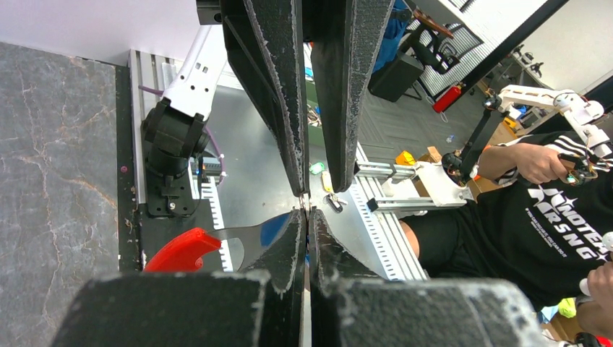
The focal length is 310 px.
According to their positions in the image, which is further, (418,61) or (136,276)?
(418,61)

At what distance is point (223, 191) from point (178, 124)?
0.579 feet

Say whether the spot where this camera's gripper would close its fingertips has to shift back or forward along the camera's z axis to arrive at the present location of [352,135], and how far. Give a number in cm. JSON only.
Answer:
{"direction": "back", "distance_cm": 2.9}

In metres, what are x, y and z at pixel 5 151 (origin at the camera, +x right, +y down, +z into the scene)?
(-0.423, -0.031, 0.427)

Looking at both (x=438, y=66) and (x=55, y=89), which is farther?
(x=438, y=66)

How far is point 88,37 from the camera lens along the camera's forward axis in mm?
610

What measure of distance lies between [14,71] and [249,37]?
1.966 ft

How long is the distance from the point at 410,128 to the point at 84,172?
303.2cm

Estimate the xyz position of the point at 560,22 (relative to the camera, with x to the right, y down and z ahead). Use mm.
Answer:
(3093, -1882, 3839)

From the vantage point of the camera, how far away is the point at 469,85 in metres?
3.79

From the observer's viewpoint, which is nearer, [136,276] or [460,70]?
[136,276]

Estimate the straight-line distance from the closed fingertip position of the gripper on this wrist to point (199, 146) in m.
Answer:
0.36

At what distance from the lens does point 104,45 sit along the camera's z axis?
63.4cm

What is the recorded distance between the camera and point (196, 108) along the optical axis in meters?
0.43

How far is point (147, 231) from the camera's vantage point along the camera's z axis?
1.524 feet

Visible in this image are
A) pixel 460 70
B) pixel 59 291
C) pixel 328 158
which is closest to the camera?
pixel 328 158

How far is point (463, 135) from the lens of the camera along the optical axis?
387.6cm

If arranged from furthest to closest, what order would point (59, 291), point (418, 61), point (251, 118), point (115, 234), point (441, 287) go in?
point (418, 61) → point (251, 118) → point (115, 234) → point (59, 291) → point (441, 287)

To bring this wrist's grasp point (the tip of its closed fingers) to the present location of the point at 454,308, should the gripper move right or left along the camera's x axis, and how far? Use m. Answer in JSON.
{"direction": "right", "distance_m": 0.016}

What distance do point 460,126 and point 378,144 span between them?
204.8 cm

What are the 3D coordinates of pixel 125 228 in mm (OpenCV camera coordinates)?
(-272, 80, 453)

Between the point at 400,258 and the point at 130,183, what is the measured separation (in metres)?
0.57

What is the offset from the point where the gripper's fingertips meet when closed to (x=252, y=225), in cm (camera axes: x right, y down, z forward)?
(-10.3, 7.4, 40.8)

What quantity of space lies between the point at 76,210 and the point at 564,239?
102.6cm

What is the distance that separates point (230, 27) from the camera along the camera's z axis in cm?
12.9

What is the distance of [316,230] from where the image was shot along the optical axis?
0.359 feet

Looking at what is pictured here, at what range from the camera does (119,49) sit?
655mm
